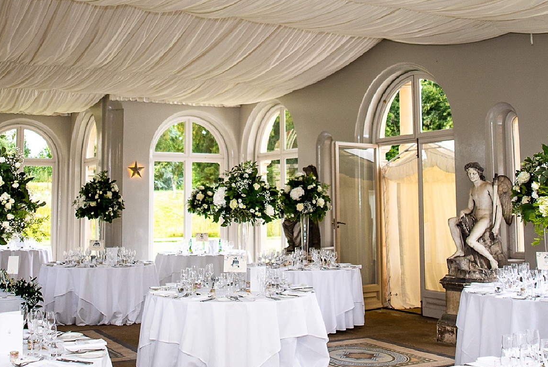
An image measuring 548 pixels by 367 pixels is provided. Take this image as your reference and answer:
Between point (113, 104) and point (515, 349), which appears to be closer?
point (515, 349)

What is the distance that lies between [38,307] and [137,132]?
8.17 metres

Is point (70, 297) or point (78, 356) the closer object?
point (78, 356)

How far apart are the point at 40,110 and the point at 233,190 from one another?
6458 mm

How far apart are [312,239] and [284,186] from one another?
0.99 m

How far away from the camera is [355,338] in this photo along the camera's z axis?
27.7ft

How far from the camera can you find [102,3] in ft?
22.7

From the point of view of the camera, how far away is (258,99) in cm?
1317

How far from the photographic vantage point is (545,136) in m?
8.52

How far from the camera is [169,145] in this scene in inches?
580

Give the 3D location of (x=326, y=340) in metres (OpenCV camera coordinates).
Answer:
(0.47, 1.40, 6.67)

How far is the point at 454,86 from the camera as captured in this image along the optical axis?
9.63 m

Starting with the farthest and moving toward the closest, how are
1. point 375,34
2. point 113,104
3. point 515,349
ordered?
point 113,104
point 375,34
point 515,349

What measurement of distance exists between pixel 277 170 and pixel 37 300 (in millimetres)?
7564

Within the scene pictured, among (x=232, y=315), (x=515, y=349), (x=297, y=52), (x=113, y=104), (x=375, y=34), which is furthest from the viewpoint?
(x=113, y=104)

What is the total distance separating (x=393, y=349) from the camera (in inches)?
306

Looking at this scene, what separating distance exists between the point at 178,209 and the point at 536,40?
839 centimetres

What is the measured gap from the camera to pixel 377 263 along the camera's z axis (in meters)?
11.1

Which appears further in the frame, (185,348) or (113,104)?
(113,104)

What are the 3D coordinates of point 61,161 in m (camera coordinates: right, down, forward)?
(-4.85, -0.50, 16.42)

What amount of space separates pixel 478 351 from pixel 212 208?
4.57 m

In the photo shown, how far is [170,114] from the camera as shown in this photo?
46.7 feet

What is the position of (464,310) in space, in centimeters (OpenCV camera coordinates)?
(161, 106, 628)
